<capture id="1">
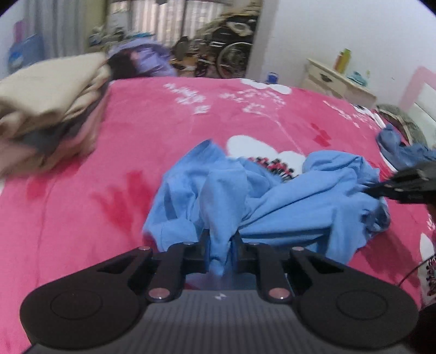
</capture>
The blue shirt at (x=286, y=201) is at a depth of 18 centimetres.
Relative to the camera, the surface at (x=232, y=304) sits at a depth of 6 centimetres.
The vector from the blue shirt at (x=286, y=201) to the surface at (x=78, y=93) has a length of 33 centimetres.
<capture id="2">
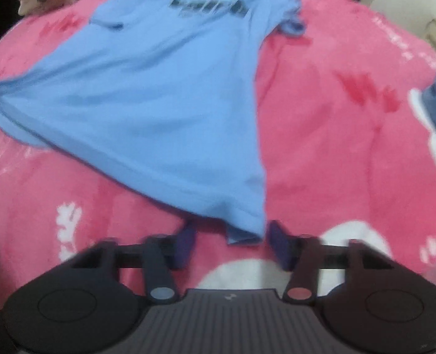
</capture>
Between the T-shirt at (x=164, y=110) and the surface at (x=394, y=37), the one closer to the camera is the T-shirt at (x=164, y=110).
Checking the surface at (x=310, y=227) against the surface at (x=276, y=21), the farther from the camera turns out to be the surface at (x=276, y=21).
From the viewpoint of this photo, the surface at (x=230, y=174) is 14 centimetres away.
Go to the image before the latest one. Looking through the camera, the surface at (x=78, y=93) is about 23 centimetres away.
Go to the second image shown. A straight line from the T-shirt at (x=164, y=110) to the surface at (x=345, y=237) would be 17 centimetres long.
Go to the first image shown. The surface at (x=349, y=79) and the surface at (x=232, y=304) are 174 centimetres apart.
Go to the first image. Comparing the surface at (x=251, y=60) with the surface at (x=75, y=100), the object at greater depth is the surface at (x=251, y=60).
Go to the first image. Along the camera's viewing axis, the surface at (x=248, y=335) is 4 centimetres out.
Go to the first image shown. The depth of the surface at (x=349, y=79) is 117 centimetres.
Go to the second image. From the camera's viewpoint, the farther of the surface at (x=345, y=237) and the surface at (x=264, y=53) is the surface at (x=264, y=53).
